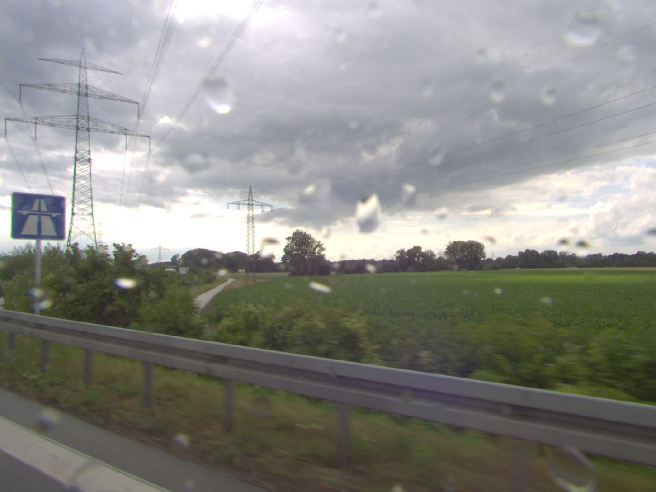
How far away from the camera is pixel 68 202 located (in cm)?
927

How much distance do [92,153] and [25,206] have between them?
150cm

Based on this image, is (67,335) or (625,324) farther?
(625,324)

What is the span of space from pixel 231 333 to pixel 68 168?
15.5 ft

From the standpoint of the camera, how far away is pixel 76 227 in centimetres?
943

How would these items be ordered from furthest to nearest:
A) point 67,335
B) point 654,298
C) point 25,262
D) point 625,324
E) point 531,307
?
point 654,298 > point 531,307 > point 625,324 > point 25,262 > point 67,335

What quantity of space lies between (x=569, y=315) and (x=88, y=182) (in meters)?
35.4

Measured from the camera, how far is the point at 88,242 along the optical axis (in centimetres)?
940

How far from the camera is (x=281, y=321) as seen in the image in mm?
10617

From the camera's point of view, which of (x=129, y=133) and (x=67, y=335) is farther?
(x=129, y=133)

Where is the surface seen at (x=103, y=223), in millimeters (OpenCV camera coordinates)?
(-4488, -427, 9445)

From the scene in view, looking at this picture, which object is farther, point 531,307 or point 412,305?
point 412,305

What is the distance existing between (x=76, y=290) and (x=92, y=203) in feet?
10.1

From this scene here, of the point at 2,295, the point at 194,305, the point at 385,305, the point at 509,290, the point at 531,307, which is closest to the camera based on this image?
the point at 2,295

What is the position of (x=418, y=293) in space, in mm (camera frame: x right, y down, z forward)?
(13071, 6586, 62565)

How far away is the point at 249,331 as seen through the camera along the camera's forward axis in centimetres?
1081

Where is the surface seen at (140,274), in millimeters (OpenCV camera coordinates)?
(-4983, 742, 12431)

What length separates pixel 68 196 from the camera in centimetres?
930

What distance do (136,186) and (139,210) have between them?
0.48m

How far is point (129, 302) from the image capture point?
11796 millimetres

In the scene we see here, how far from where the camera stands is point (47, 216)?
29.6 feet

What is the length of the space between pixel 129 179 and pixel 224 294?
207ft

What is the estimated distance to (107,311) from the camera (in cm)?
1131
